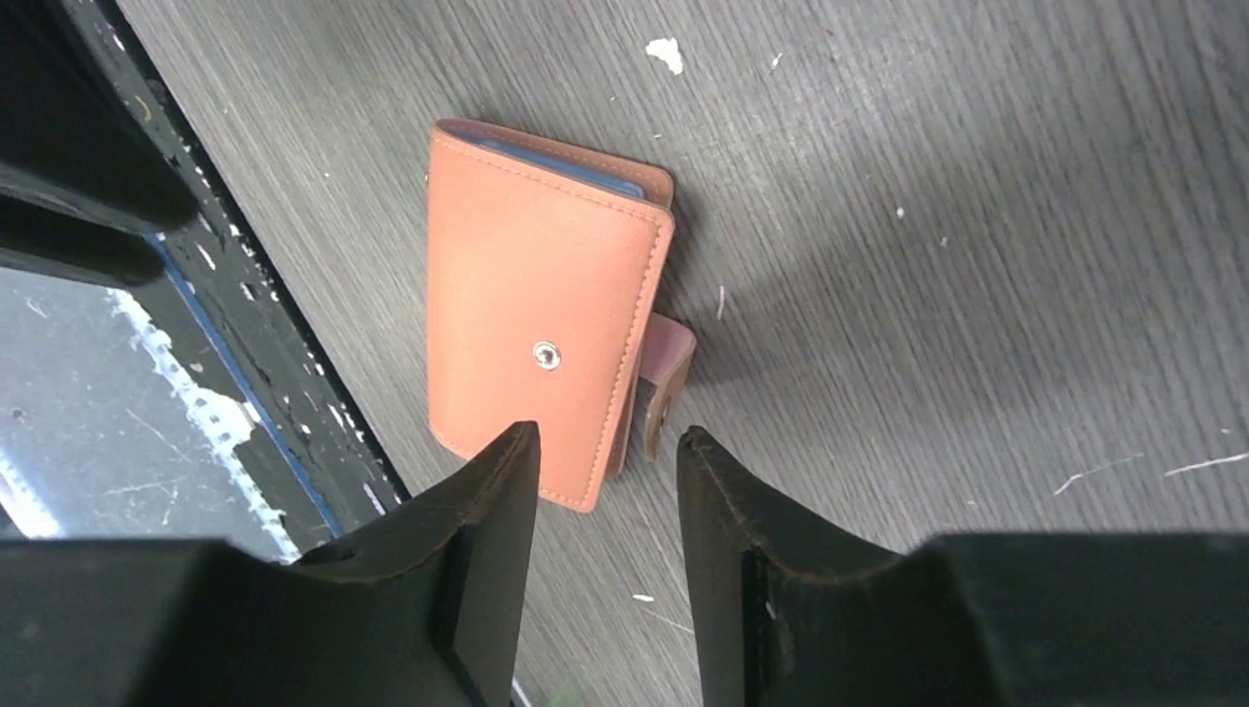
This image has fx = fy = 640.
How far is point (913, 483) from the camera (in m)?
0.171
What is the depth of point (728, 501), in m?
0.095
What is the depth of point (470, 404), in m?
0.210
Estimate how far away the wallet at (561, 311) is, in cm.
19.9
